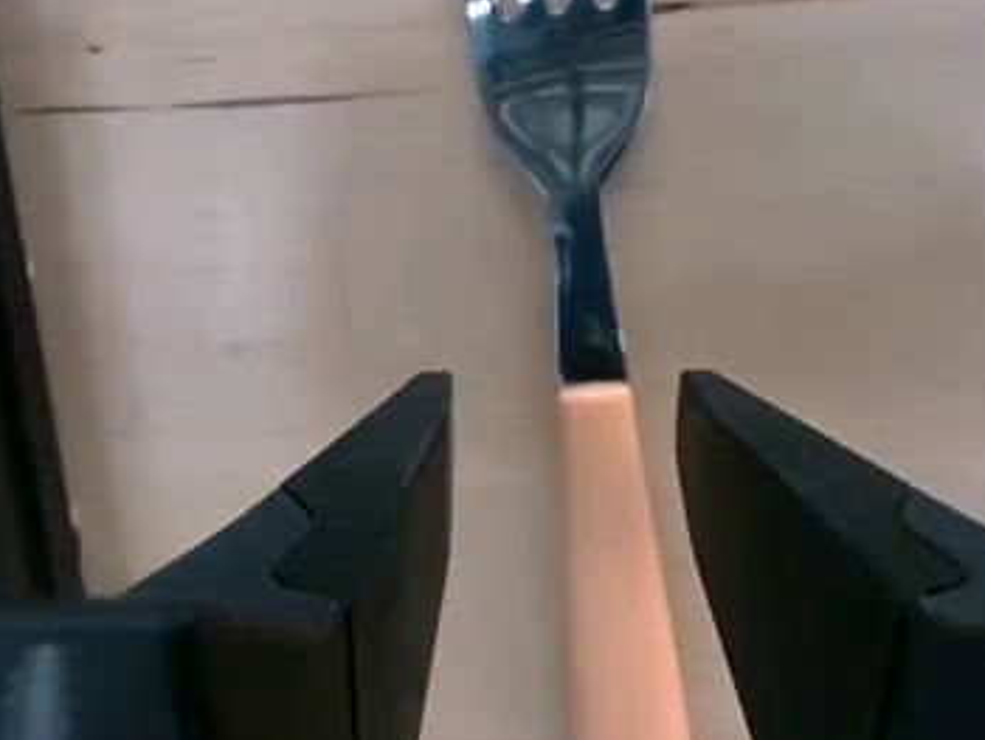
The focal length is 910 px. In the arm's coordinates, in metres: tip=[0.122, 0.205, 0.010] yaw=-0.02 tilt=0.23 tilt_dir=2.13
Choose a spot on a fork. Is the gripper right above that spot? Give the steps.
Fork: at (567, 80)
Going straight down, the gripper lands at: (581, 378)
Gap right in the picture ≈ -0.002 m
Gap up in the picture ≈ 0.040 m
Picture right, in the arm's axes = (cos(yaw), sin(yaw)) = (cos(-0.02), sin(-0.02)) = (1.000, -0.020)
Picture up, in the arm's axes = (-sin(yaw), cos(yaw)) = (0.020, 1.000)
Move = gap right * picture right + gap up * picture up = -0.002 * (1.000, -0.020) + 0.040 * (0.020, 1.000) = (-0.001, 0.040) m
Target = tip + move = (0.122, 0.205) + (-0.001, 0.040) = (0.121, 0.245) m
Length of the move = sqrt((-0.001)^2 + 0.040^2) = 0.040 m
Lined up (within 0.02 m)? 0.040 >= 0.02, so no
